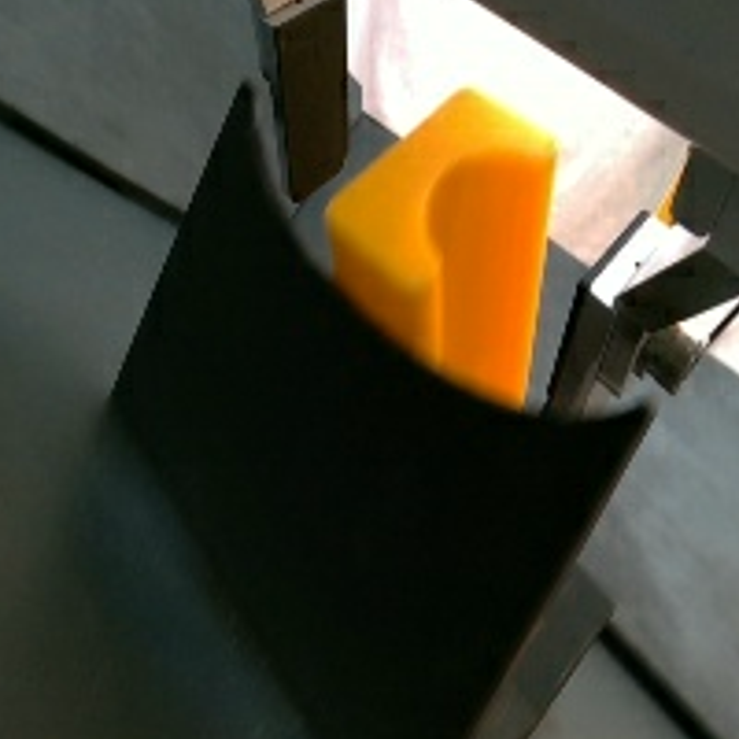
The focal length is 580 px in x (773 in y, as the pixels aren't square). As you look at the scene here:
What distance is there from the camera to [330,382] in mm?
124

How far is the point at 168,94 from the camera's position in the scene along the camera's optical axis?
15.56 inches

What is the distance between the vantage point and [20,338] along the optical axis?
0.518 feet

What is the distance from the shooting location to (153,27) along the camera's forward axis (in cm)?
39.1

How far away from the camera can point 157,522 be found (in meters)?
0.13

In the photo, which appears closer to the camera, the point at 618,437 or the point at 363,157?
the point at 618,437

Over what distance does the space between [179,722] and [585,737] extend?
0.15 m

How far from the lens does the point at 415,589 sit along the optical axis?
0.351 feet

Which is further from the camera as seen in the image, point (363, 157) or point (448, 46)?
point (448, 46)

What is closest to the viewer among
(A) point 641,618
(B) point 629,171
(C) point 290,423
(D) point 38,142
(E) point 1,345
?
(C) point 290,423

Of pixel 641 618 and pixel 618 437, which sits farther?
pixel 641 618

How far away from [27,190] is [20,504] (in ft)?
0.60

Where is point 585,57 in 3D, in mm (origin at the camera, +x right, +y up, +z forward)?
(28, 30, 74)

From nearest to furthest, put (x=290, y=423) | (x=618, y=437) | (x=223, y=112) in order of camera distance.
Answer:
(x=618, y=437)
(x=290, y=423)
(x=223, y=112)

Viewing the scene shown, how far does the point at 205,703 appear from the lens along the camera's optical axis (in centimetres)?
10.2

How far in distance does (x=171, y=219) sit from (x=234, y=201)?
0.880ft

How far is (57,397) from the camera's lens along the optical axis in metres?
0.15

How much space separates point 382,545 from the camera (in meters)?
0.11

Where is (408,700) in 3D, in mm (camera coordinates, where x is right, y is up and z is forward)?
(7, -46, 104)

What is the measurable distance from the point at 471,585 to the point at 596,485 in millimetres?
26

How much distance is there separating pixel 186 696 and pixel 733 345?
20.39 inches

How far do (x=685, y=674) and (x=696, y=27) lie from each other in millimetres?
280

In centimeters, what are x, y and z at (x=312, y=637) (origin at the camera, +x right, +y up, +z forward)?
(-1.2, -4.1, 11.7)
